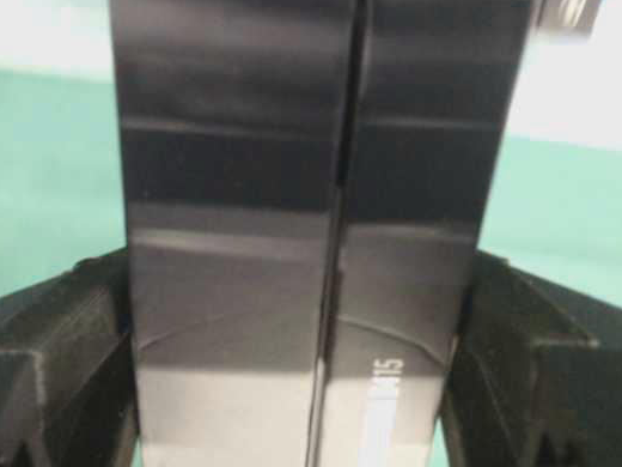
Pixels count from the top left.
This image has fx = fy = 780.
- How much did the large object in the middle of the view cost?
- The photo does not show its price.
- please estimate depth for the point at (319,206)
Measure in cm. Answer in JSON.
- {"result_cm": 11}
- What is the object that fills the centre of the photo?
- It is a dark, smooth-looking object with a seam running down its length, though its exact identity is unclear.
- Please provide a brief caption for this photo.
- Close view of a dark object above a green surface
